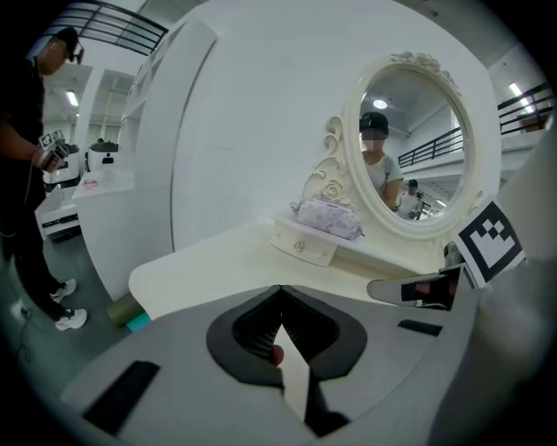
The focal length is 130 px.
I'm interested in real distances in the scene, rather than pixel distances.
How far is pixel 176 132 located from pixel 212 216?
1.923 ft

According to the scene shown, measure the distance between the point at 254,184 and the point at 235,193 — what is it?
10.5 centimetres

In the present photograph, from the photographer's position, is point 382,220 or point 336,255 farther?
point 336,255

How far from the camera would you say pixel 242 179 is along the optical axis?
1.665ft

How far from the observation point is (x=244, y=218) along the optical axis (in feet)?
1.787

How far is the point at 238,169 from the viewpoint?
1.656 ft

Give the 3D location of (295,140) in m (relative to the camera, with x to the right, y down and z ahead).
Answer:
(0.051, -0.270, 0.396)

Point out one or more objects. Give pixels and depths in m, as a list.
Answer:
- small drawer [305,249]: 0.319 m

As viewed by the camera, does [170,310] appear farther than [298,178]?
No

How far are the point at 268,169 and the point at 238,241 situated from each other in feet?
0.912

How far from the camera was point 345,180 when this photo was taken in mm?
354

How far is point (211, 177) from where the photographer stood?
0.569m

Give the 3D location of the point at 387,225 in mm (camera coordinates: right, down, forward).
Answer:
(317, 10, 325)

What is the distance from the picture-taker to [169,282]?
16.8 centimetres

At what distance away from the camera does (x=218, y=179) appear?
55.8cm

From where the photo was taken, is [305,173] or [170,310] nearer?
[170,310]

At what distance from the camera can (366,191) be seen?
12.97 inches

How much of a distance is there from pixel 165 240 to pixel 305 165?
3.443ft
